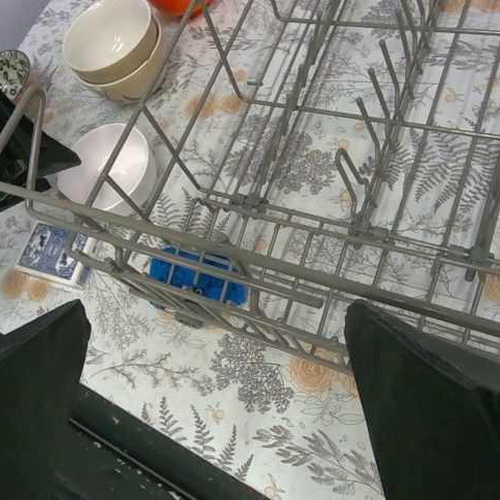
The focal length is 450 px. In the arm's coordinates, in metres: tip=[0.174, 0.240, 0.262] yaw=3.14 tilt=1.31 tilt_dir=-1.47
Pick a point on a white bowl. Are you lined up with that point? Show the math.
White bowl: at (131, 172)
Where the gripper would land, going straight down: (326, 396)
Gap right in the picture ≈ -0.193 m
Gap up in the picture ≈ 0.253 m
Picture right, in the arm's axes = (cos(yaw), sin(yaw)) = (cos(3.14), sin(3.14)) = (-1.000, 0.002)
Picture up, in the arm's axes = (-sin(yaw), cos(yaw)) = (-0.002, -1.000)
Move = gap right × picture right + gap up × picture up = -0.193 × (-1.000, 0.002) + 0.253 × (-0.002, -1.000) = (0.192, -0.253) m
Target = tip + move = (0.174, 0.240) + (0.192, -0.253) = (0.366, -0.013) m
Distance to move = √(0.192² + (-0.253)²) = 0.318 m
Lined up (within 0.02 m)? 0.318 ≥ 0.02, so no
